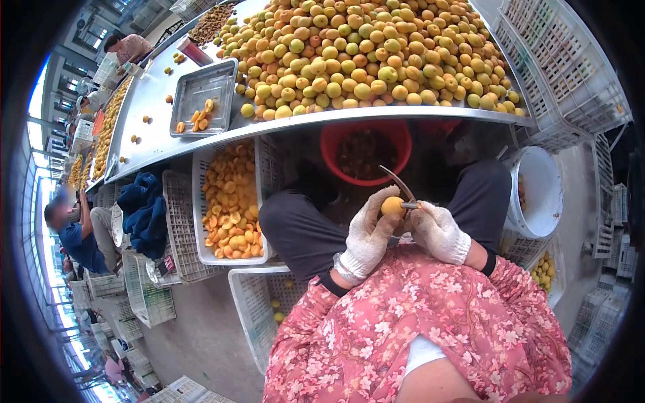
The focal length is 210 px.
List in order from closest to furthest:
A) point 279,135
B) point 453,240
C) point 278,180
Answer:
point 453,240 → point 278,180 → point 279,135

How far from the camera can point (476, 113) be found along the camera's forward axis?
15.11 inches

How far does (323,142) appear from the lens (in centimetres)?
66.0

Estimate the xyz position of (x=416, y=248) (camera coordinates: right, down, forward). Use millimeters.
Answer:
(158, 89, 351)

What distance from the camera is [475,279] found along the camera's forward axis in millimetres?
221

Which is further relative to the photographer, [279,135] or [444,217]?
[279,135]

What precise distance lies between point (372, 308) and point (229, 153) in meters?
0.828

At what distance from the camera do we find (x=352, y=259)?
0.311m

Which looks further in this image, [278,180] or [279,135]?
[279,135]

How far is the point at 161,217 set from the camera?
0.634 meters

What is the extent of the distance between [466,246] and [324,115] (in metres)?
0.391

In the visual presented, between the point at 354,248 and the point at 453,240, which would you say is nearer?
the point at 453,240

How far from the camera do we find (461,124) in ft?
2.332

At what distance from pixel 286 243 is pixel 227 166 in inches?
20.02

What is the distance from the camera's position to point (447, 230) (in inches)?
10.07

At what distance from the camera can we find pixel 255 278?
31.76 inches

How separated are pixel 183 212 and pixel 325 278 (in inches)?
31.02

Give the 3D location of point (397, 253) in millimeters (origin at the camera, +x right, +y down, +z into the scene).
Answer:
(118, 93, 342)

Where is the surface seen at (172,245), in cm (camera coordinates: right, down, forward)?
(-63.9, 17.8, 64.0)

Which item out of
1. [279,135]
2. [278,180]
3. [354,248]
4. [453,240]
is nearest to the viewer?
[453,240]

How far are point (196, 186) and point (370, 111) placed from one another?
748mm

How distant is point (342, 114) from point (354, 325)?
40.4cm

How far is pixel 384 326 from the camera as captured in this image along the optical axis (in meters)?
0.214
